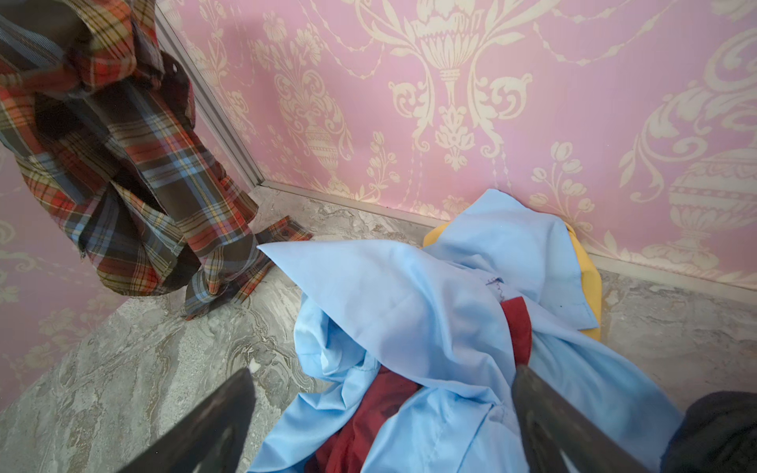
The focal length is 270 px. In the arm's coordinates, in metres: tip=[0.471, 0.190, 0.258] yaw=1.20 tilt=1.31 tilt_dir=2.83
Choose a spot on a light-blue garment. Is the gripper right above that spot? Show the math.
Light-blue garment: at (408, 302)
Where the gripper would land: (423, 462)
Gap right in the picture ≈ 0.004 m
Gap up in the picture ≈ 0.097 m
Picture right, in the arm's axes = (cos(yaw), sin(yaw)) = (cos(1.20), sin(1.20)) = (0.362, 0.932)
Picture up, in the arm's axes = (-sin(yaw), cos(yaw)) = (-0.932, 0.362)
Move = gap right · picture right + gap up · picture up = 0.004 · (0.362, 0.932) + 0.097 · (-0.932, 0.362) = (-0.089, 0.039) m
Goal = tip + move = (0.471, 0.190) + (-0.089, 0.039) = (0.382, 0.229) m
Length of the move = √((-0.089)² + 0.039²) = 0.097 m
Lined up (within 0.02 m)? 0.097 ≥ 0.02, so no
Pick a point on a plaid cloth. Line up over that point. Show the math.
Plaid cloth: at (122, 173)
Where the gripper would land: (423, 462)
Gap right in the picture ≈ -0.323 m
Gap up in the picture ≈ 0.255 m
Picture right, in the arm's axes = (cos(yaw), sin(yaw)) = (cos(1.20), sin(1.20)) = (0.362, 0.932)
Picture up, in the arm's axes = (-sin(yaw), cos(yaw)) = (-0.932, 0.362)
Move = gap right · picture right + gap up · picture up = -0.323 · (0.362, 0.932) + 0.255 · (-0.932, 0.362) = (-0.355, -0.209) m
Goal = tip + move = (0.471, 0.190) + (-0.355, -0.209) = (0.116, -0.019) m
Length of the move = √((-0.355)² + (-0.209)²) = 0.412 m
Lined up before moving (within 0.02 m)? 0.412 ≥ 0.02, so no
